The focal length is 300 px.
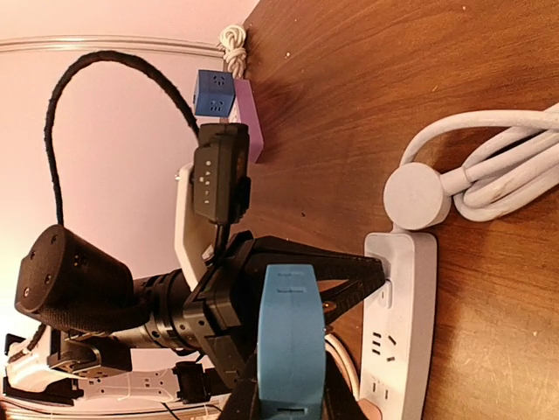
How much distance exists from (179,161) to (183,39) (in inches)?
12.52

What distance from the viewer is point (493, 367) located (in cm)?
12.2

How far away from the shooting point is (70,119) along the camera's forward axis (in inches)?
22.48

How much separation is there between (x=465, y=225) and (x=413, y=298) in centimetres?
5.2

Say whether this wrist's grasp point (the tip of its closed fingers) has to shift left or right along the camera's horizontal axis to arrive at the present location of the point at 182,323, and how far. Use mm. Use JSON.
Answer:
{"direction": "left", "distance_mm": 64}

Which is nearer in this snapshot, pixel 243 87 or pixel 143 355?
pixel 243 87

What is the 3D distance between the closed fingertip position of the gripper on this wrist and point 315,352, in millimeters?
36

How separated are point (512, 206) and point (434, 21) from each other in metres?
0.135

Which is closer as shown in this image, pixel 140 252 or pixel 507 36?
pixel 507 36

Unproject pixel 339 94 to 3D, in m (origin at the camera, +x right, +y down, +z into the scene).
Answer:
(0.052, -0.106, 0.260)

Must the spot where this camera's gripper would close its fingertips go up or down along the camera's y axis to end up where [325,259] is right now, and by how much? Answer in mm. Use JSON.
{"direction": "up", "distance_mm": 25}

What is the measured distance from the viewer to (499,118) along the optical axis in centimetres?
10.3

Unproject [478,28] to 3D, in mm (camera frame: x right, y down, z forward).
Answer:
(116, -107, 128)

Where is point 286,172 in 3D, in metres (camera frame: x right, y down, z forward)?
(0.004, -0.042, 0.357)

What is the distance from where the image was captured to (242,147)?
15.5 cm

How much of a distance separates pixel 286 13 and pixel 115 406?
1.004 meters

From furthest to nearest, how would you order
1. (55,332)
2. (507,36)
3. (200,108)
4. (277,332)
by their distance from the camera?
(200,108), (55,332), (507,36), (277,332)

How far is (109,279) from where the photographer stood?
152 mm

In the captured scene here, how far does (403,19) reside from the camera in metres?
0.180

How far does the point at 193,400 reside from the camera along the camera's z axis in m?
0.468

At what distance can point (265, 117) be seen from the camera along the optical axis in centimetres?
42.1

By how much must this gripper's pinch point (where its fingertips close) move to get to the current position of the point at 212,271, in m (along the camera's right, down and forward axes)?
(-0.042, -0.018, 0.071)

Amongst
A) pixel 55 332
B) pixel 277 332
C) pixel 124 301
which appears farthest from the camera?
pixel 55 332

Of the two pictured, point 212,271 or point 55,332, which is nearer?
point 212,271

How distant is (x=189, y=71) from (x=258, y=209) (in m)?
0.490

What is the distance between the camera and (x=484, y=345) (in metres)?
0.130

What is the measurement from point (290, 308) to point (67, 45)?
84.5cm
